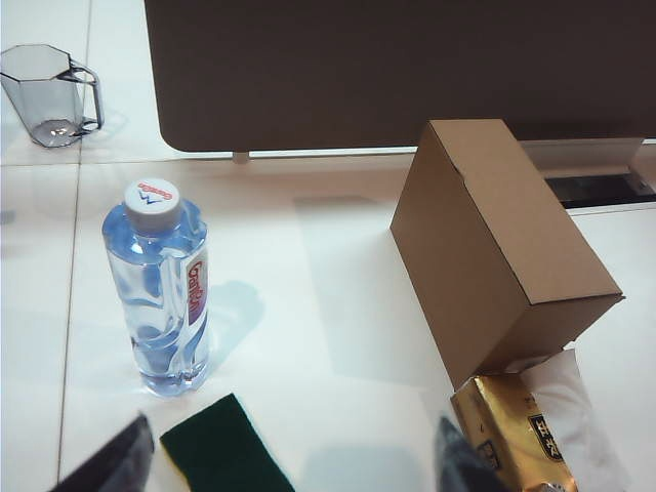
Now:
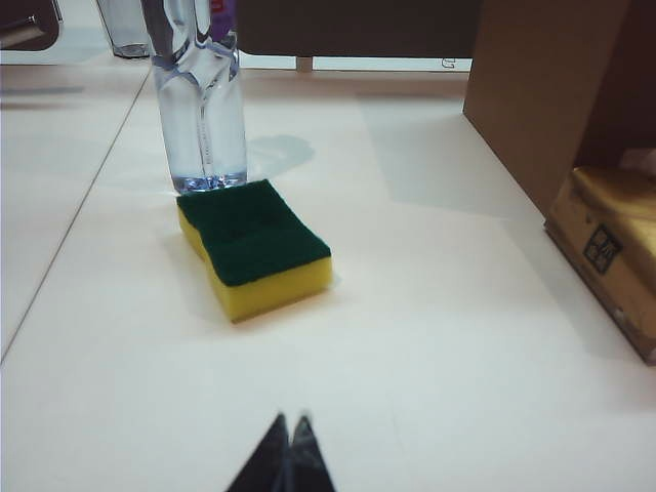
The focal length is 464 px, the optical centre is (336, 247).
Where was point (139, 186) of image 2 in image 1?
[110, 383]
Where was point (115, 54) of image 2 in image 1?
[33, 142]
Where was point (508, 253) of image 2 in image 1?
[424, 435]
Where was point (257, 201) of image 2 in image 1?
[228, 425]
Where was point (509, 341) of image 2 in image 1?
out of view
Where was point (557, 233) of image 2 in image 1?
[459, 414]
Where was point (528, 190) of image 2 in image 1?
[441, 351]
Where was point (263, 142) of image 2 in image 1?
[215, 296]
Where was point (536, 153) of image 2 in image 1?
[449, 332]
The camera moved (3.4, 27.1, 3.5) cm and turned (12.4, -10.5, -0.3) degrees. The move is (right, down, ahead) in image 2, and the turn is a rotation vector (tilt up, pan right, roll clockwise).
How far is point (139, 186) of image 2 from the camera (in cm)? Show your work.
In image 1: (110, 383)
Lens distortion: small
Without the rotation = (110, 383) rotated by (-12.4, 10.5, 0.3) degrees = (192, 486)
Shift in y = 486 - 186 = 300 px
Pixels from centre = 486 - 247 = 239 px
Depth = (focal length * move down - pixels from centre * move ahead) / shift = (464 * 27.1 - 239 * 3.5) / 300 = (12574.4 - 836.5) / 300 = 11737.9 / 300 = 39.1 cm
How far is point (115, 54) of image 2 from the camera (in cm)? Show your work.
In image 1: (33, 142)
Lens distortion: small
Without the rotation = (33, 142) rotated by (-12.4, 10.5, 0.3) degrees = (148, 248)
Shift in y = 248 - 54 = 194 px
Pixels from centre = 248 - 247 = 1 px
Depth = (focal length * move down - pixels from centre * move ahead) / shift = (464 * 27.1 - 1 * 3.5) / 194 = (12574.4 - 3.5) / 194 = 12570.9 / 194 = 64.8 cm
